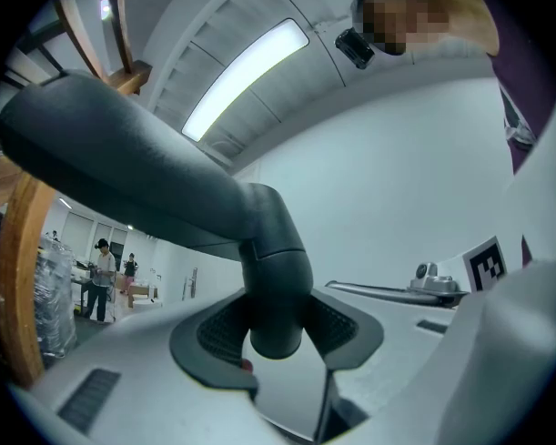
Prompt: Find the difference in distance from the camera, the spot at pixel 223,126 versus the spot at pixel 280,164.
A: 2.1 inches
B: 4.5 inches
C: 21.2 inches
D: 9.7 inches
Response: D

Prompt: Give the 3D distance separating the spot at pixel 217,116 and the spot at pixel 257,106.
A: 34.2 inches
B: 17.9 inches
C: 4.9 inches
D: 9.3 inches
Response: B

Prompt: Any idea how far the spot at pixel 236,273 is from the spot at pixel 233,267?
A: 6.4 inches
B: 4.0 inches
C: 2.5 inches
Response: C

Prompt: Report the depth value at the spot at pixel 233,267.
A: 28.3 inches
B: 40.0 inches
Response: B

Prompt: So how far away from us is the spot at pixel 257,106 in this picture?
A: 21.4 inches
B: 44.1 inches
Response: B

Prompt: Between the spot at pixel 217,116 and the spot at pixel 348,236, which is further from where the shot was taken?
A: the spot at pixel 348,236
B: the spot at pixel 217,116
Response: B

